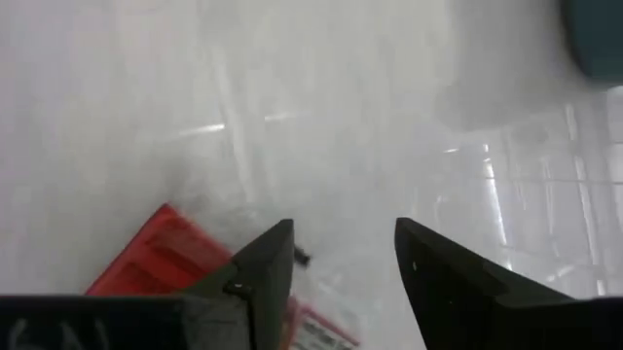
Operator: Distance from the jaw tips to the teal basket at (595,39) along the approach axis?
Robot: The axial distance from the jaws to the teal basket at (595,39) is 133 mm.
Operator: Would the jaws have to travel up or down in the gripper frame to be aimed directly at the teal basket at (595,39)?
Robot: For pointing at the teal basket at (595,39), the required vertical shift in the tool frame is up.
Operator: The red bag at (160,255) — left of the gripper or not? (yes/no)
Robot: Yes
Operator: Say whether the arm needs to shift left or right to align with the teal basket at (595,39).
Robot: In this image, the teal basket at (595,39) sits on the gripper's right.
